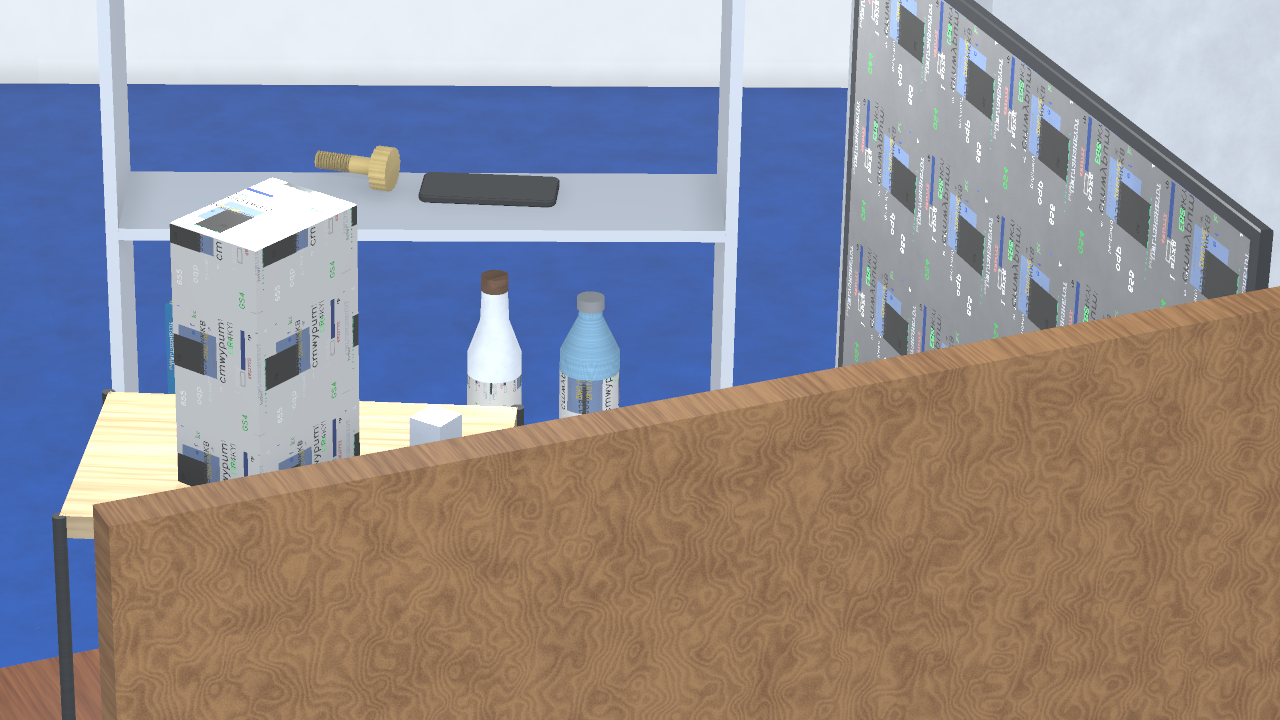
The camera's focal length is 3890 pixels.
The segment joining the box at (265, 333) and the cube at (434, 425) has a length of 0.15 meters.
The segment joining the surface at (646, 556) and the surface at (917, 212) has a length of 0.91 meters.
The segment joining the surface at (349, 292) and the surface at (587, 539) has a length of 0.68 meters.
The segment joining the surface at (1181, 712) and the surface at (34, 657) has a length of 2.35 meters.
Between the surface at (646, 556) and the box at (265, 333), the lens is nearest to the surface at (646, 556).
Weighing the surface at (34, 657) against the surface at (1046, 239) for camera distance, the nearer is the surface at (1046, 239).
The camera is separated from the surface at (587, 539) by 1.59 meters.
